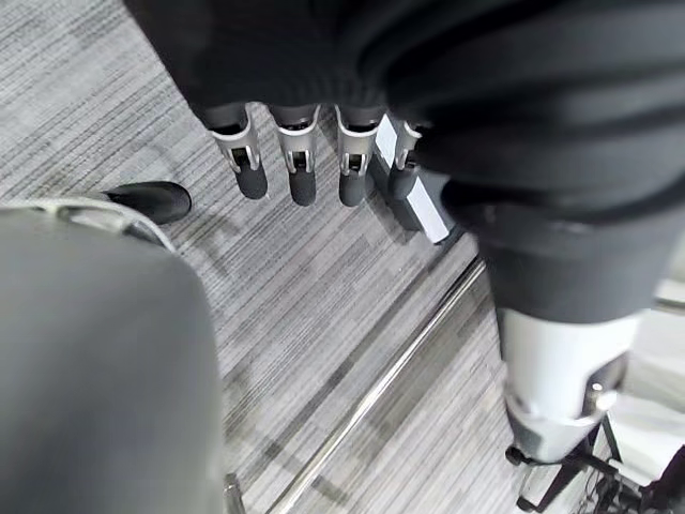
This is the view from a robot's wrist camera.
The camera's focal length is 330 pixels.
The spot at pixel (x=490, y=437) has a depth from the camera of 113 cm.
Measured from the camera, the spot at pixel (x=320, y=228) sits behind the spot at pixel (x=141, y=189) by 17 cm.
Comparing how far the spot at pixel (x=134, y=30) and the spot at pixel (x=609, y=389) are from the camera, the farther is the spot at pixel (x=134, y=30).
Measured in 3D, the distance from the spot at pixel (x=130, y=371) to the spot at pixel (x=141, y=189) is 44 cm.
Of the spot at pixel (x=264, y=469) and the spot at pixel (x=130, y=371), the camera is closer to the spot at pixel (x=130, y=371).
